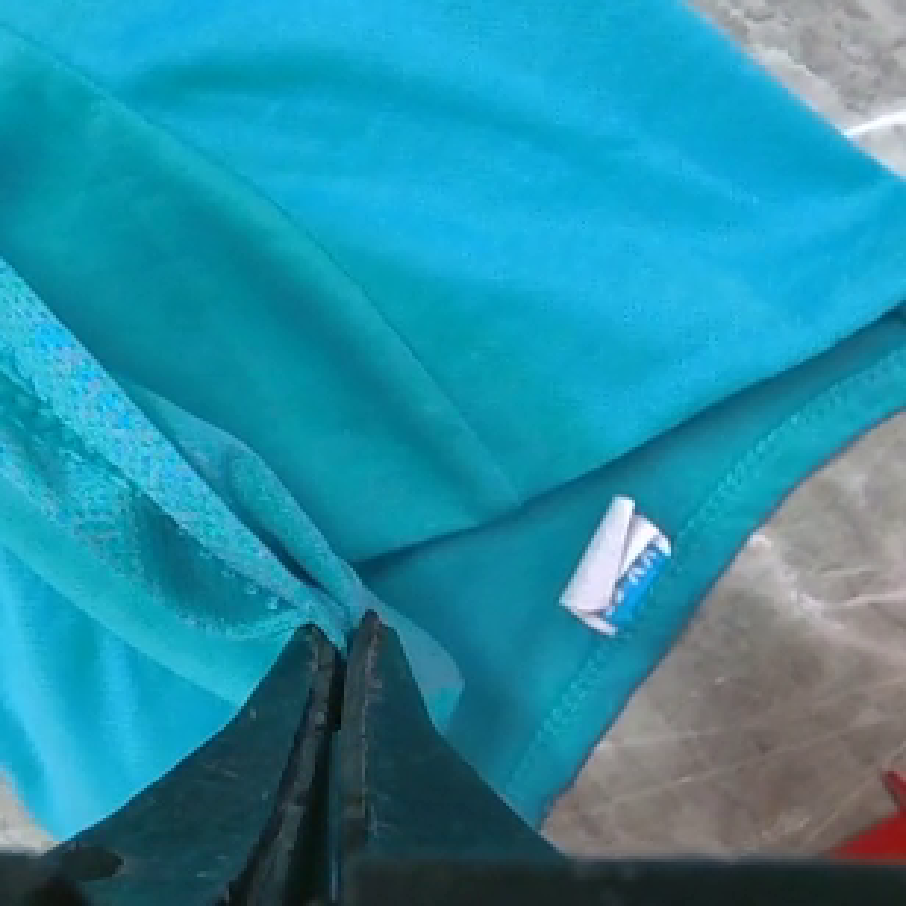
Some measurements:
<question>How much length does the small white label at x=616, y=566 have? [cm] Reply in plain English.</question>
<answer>I'd put the small white label at x=616, y=566 at 2.6cm.</answer>
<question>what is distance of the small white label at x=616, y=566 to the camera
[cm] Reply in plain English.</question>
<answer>Somewhere near 24.6cm.</answer>
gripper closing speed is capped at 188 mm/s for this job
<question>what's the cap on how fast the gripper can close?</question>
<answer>the gripper closing speed is capped at 188 mm/s.</answer>
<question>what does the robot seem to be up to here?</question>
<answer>folding or moving a garment</answer>
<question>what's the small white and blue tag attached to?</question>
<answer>the inside of the teal garment</answer>
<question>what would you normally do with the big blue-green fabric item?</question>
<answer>wear it</answer>
